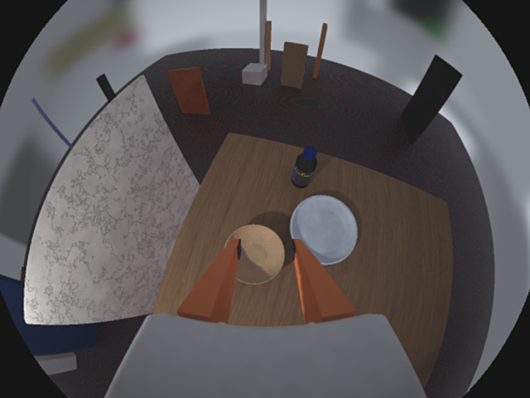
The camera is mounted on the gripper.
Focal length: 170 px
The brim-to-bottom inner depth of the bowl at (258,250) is 3.9 cm.
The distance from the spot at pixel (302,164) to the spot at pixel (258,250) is 22.4 cm.
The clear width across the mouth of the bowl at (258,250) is 12.8 cm.
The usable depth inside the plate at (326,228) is 1.8 cm.
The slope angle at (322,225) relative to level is 0°.
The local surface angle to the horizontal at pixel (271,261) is 31°.
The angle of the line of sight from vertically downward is 25°.
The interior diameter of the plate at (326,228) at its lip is 17.1 cm.
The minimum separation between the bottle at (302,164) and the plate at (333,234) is 3.8 cm.
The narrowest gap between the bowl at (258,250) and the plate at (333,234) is 3.2 cm.
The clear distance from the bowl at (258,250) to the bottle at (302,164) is 14.9 cm.
